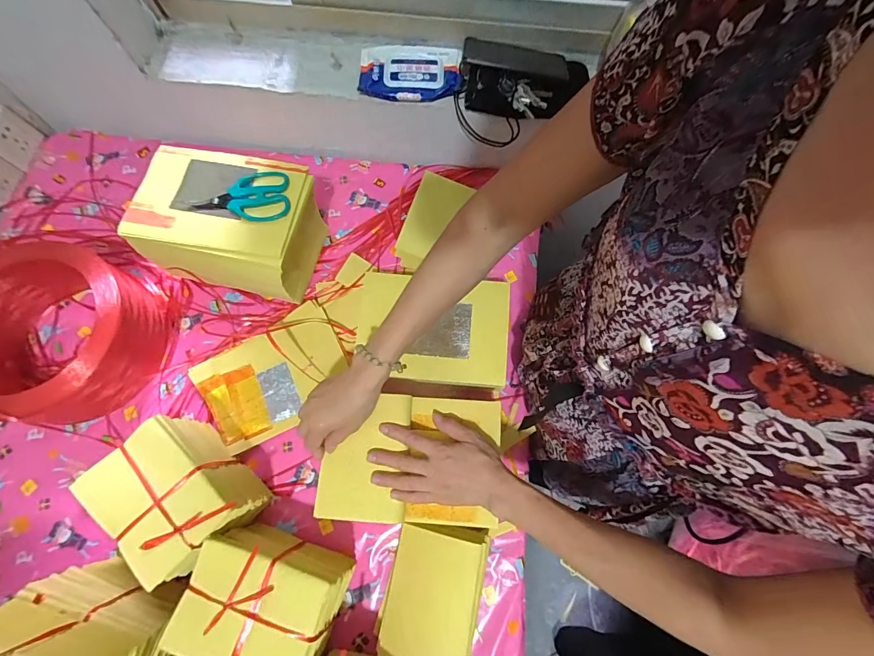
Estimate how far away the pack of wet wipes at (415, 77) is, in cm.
66.4
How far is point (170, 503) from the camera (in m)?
0.477
